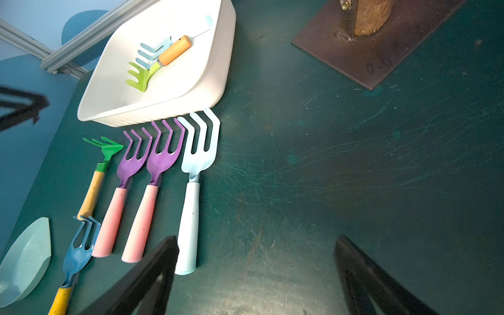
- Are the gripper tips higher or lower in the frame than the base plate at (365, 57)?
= lower
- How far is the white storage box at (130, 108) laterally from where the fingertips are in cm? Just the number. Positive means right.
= -20.6
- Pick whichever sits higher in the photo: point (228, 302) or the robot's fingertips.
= the robot's fingertips
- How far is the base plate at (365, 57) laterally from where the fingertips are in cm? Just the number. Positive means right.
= 14.2
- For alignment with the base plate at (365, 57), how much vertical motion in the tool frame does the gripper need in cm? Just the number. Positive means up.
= 8.7
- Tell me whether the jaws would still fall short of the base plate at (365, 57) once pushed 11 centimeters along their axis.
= yes
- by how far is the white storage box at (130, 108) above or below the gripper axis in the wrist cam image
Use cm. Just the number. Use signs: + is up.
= 1.4
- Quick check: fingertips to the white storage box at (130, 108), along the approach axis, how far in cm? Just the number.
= 23.1
